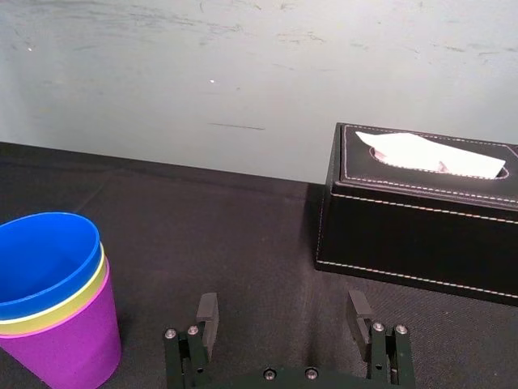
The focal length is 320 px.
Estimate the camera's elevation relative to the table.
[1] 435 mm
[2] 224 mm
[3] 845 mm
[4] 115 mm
[2]
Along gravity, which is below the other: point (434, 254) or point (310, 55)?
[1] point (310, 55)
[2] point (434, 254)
[2]
